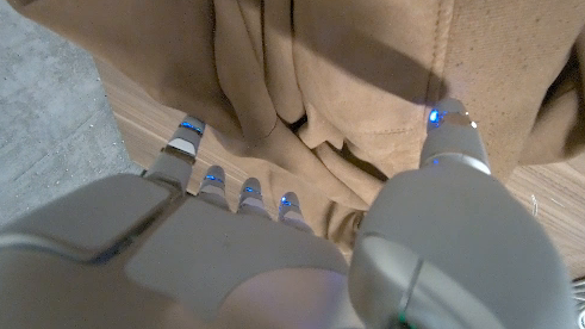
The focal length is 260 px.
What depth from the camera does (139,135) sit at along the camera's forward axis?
505 millimetres

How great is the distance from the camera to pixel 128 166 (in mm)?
602

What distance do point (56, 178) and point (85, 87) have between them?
148mm

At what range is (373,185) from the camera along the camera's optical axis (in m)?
0.245

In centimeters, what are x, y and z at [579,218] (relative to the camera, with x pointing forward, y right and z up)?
(25.7, 30.0, -5.2)

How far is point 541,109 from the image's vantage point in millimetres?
156

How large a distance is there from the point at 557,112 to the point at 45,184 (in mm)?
632

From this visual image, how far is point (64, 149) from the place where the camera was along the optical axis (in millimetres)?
455

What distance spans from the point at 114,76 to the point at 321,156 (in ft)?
1.196

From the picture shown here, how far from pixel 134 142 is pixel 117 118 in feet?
0.181

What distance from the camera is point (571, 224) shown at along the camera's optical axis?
0.872ft

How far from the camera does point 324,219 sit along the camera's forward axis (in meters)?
0.392

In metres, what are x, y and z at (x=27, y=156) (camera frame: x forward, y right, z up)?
(0.410, -0.378, 0.012)

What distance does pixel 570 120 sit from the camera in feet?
0.489

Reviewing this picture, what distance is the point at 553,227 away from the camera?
10.94 inches

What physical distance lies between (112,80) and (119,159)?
0.651 ft

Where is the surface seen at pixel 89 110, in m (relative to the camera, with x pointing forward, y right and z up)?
(0.459, -0.332, 0.084)
